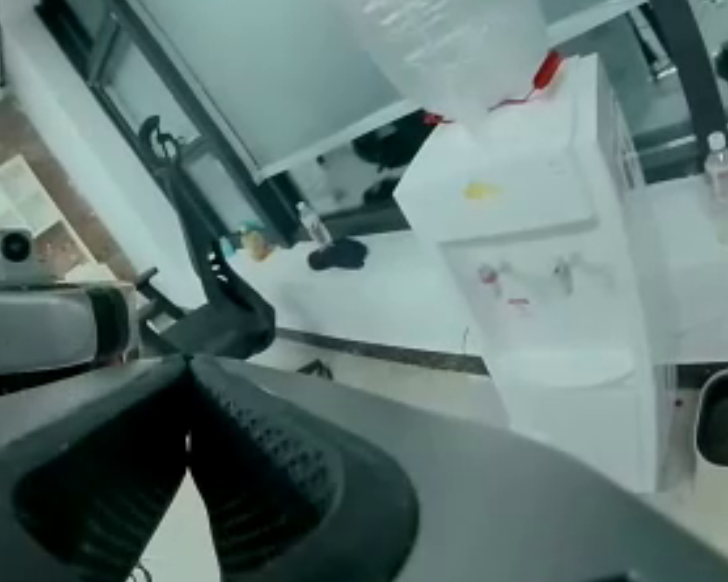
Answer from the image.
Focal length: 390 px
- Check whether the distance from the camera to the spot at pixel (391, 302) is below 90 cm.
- no
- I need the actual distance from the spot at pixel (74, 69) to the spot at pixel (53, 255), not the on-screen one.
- Approximately 1549 mm.
